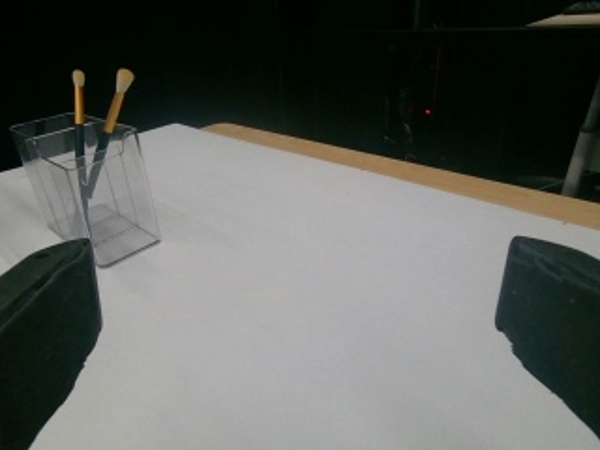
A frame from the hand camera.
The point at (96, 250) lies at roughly 12.4 in from the camera.
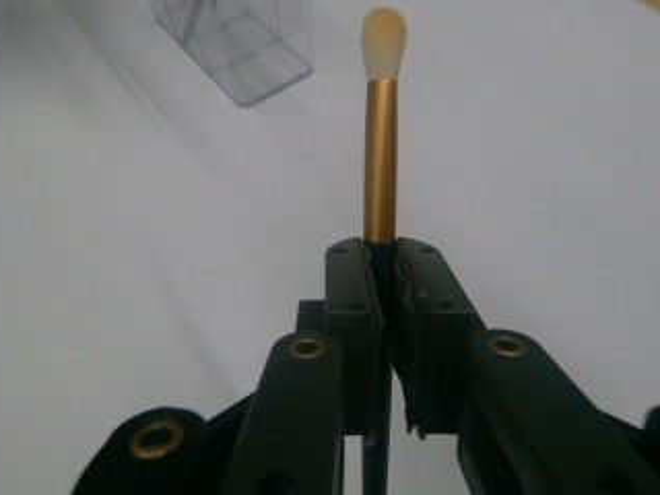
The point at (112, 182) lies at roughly 10.3 in from the camera.
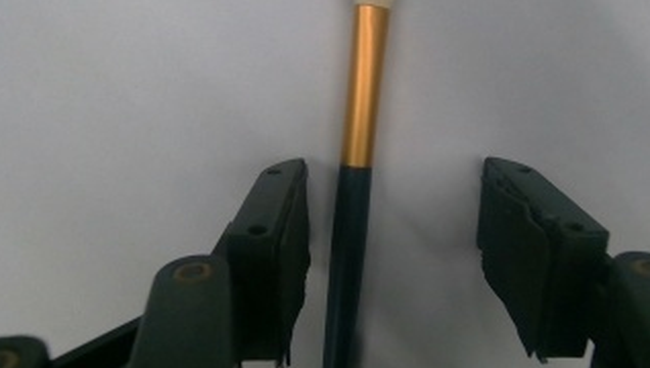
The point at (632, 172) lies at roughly 4.0 in from the camera.
